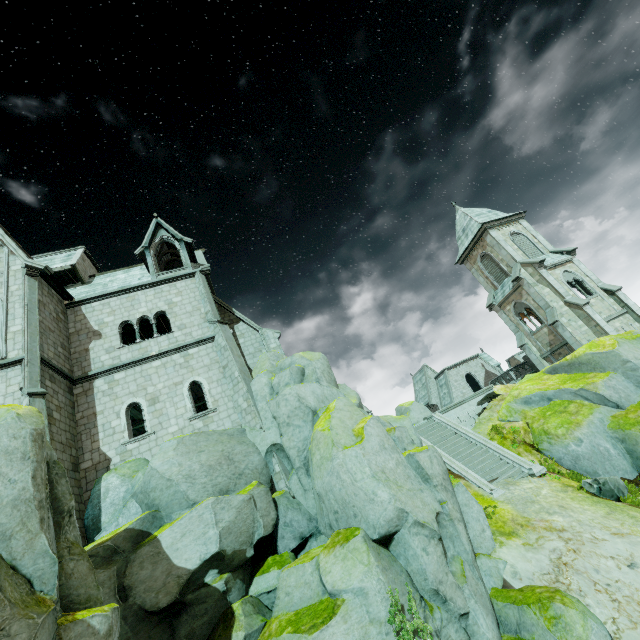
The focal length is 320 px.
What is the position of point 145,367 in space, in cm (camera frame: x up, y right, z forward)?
(-263, -965, 1770)

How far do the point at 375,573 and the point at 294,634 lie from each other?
2.53 metres

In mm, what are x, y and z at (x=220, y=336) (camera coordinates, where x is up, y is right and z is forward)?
(-964, -5811, 18688)

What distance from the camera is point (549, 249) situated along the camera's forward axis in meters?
30.5

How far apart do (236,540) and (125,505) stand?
5203 mm

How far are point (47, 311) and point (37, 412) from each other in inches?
529

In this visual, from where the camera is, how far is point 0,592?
4.47 m

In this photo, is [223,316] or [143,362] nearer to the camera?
[143,362]

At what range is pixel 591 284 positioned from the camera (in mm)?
27594

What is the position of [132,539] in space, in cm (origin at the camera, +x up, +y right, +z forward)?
(-730, -623, 1064)

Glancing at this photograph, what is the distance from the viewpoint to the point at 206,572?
1035 centimetres

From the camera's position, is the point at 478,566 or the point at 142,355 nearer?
the point at 478,566

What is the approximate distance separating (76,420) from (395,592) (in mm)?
16077

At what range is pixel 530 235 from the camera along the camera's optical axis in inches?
1239

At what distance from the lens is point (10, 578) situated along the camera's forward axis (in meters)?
4.77

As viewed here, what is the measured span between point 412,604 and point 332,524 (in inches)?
127

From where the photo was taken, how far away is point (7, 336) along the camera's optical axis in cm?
1459

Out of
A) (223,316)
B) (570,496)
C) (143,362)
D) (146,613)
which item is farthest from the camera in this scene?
(223,316)

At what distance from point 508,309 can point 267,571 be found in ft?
97.2

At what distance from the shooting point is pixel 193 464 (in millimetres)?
12336

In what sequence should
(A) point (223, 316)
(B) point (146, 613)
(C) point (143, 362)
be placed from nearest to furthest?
(B) point (146, 613)
(C) point (143, 362)
(A) point (223, 316)

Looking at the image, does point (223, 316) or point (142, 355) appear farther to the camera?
point (223, 316)

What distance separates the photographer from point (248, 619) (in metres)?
9.56
